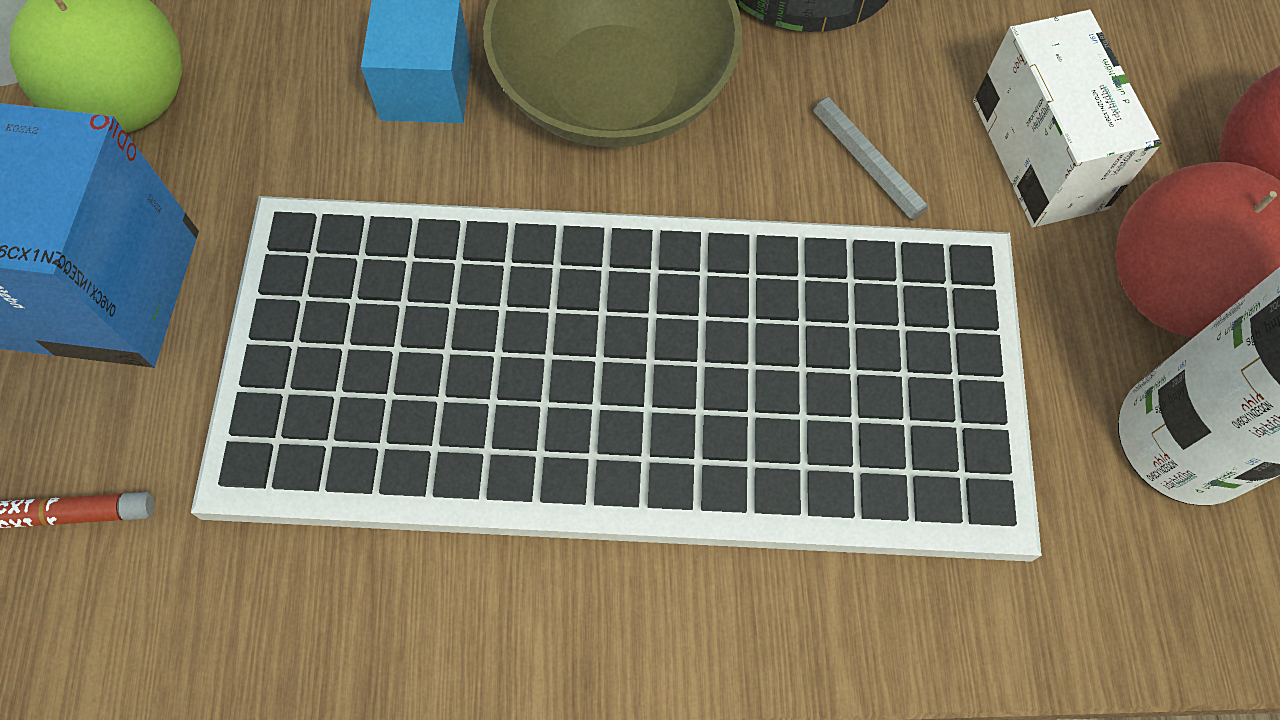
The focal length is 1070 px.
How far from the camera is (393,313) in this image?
1.321 feet

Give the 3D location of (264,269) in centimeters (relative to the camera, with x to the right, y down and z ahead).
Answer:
(-14.4, -3.5, 40.9)

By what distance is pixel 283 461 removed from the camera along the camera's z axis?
38.0 cm

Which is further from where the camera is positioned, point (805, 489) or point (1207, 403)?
point (805, 489)

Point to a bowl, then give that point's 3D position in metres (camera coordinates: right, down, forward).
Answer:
(612, 63), at (-0.012, -0.129, 0.464)

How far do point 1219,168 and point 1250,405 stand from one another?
107mm

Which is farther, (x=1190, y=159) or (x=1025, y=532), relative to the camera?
(x=1190, y=159)

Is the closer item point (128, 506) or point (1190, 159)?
point (128, 506)

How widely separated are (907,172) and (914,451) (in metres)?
0.131

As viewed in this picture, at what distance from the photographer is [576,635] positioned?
374mm

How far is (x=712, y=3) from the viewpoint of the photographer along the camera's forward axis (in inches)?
17.74

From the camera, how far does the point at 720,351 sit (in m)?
0.398

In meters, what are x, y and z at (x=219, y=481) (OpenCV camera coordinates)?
(-0.149, 0.043, 0.377)

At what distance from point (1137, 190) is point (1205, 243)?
80 millimetres

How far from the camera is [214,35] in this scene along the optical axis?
1.549 feet

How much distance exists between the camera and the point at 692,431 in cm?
38.6

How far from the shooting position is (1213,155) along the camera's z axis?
0.455 metres

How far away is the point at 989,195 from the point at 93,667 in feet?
1.267

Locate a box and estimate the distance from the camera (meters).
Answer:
[1064,118], 0.401 meters
